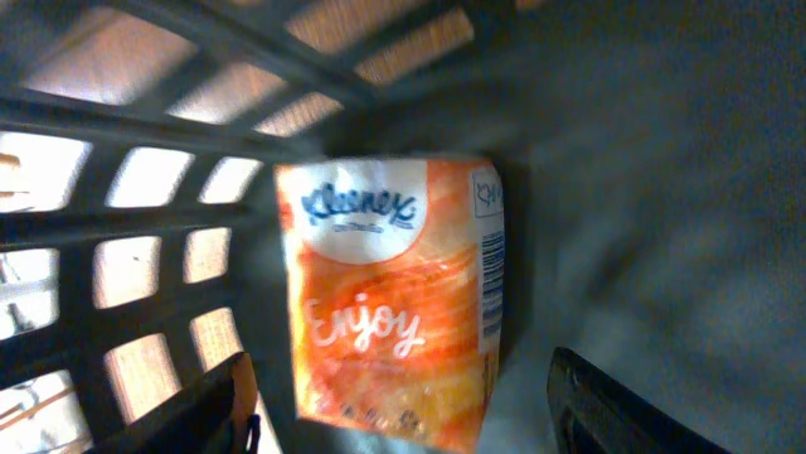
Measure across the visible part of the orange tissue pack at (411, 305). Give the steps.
Physical span ~ 5.5 cm
Endpoints: (289, 305), (501, 305)
Apparent span = 501 - 289 = 212 px
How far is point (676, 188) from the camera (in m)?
0.100
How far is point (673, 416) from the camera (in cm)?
10.7
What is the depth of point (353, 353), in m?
0.103
